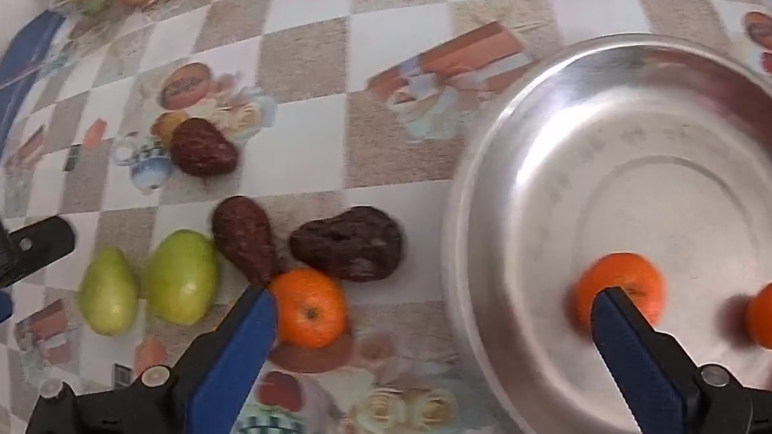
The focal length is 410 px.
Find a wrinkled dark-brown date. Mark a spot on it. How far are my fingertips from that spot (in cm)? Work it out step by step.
Where the fingertips would meet: at (434, 290), depth ~ 12.9 cm
Wrinkled dark-brown date: at (357, 244), depth ~ 16.3 cm
Ahead = object depth - fingertip depth = 16.3 - 12.9 = 3.4 cm
Right of the fingertips ~ -3.1 cm
Down from the fingertips ~ -0.9 cm
Straight-line distance = sqrt(ahead**2 + right**2 + down**2) = sqrt(3.4**2 + (-3.1)**2 + (-0.9)**2) = 4.7 cm
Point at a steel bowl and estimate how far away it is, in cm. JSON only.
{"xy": [646, 145], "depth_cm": 19.9}
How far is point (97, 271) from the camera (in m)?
0.169
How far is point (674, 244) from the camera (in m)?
0.177
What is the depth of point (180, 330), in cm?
18.3
